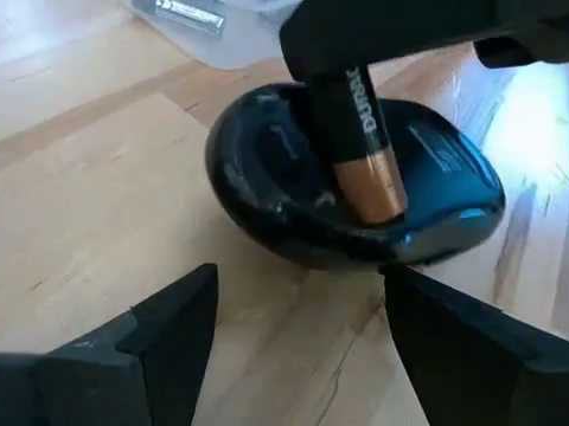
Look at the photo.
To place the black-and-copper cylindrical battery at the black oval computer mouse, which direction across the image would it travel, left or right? left
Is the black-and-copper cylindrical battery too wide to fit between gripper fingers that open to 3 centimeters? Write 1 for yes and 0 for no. 0
